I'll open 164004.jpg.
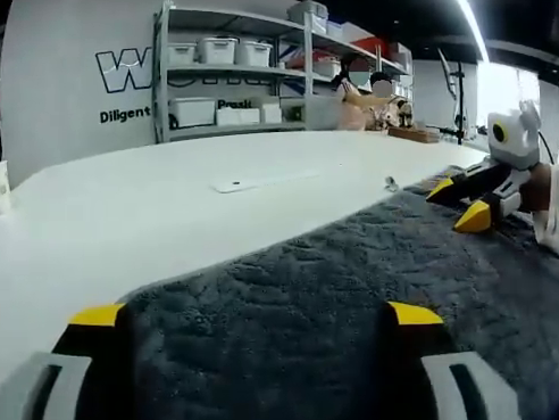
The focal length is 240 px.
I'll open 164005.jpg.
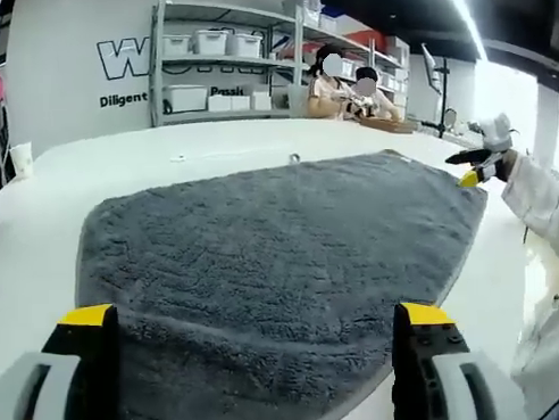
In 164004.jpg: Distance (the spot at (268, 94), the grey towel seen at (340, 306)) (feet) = 10
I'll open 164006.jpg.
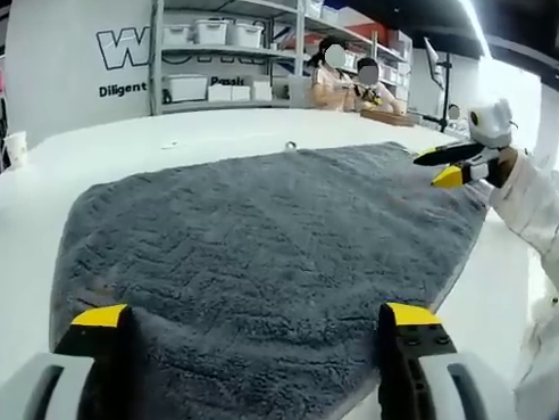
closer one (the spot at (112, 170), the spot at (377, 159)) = spot at (112, 170)
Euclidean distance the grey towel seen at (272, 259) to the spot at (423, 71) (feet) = 19
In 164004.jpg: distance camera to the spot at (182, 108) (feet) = 6
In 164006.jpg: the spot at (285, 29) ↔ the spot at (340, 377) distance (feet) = 12
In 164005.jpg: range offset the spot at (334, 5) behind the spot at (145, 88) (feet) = 3
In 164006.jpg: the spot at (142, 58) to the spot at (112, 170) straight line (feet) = 8
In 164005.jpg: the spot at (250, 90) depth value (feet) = 9
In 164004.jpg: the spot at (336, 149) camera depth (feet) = 2
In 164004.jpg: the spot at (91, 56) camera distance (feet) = 5
